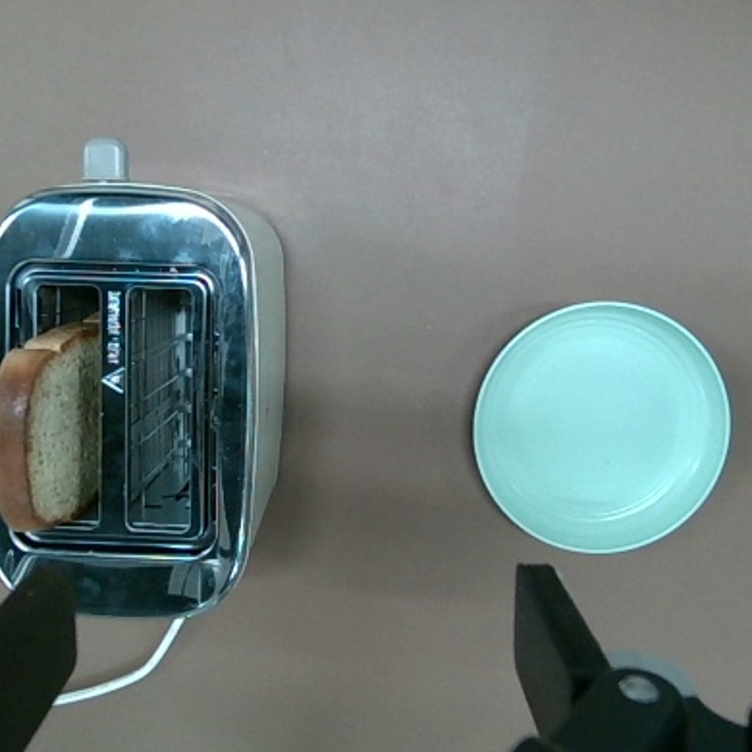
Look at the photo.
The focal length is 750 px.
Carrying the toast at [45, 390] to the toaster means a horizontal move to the right in the frame.
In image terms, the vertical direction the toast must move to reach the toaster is up.
